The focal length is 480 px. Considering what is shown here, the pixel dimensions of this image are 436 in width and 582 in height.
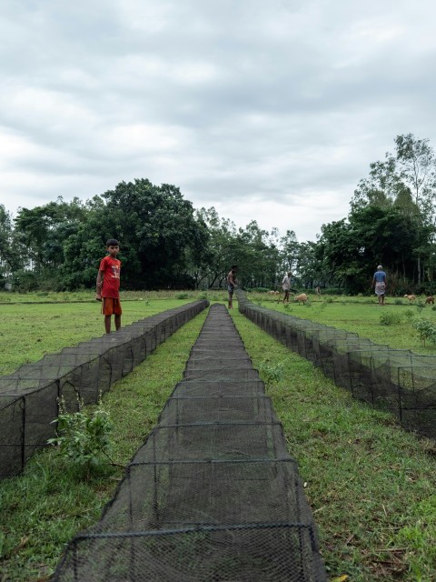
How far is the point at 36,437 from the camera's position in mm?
3613

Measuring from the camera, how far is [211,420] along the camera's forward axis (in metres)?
3.22

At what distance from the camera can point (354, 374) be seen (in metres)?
5.30

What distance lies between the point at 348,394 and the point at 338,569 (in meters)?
3.25

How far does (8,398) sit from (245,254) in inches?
1943

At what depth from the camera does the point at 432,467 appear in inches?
127

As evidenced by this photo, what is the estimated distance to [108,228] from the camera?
36.3 m

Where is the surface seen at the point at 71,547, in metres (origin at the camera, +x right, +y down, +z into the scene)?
(-0.53, 0.93, 1.74)

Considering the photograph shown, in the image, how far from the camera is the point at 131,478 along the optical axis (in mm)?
2330

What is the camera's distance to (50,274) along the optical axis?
4416 centimetres

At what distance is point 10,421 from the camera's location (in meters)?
3.29

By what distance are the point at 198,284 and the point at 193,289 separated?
1105 centimetres

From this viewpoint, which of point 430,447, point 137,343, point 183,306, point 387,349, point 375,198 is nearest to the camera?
point 430,447

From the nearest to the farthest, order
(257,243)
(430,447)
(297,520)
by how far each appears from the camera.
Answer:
(297,520) → (430,447) → (257,243)

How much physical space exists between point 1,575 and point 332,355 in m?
4.52

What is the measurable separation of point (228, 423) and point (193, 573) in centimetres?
117

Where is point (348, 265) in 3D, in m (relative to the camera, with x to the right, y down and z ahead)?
(9.36, -1.79, 34.62)

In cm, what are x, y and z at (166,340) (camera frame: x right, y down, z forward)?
(-105, 102, 989)

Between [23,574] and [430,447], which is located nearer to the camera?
[23,574]

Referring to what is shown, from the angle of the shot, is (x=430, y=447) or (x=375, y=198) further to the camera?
(x=375, y=198)

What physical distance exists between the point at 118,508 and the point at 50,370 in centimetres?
262

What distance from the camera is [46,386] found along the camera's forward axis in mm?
3770

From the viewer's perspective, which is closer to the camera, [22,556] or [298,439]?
[22,556]
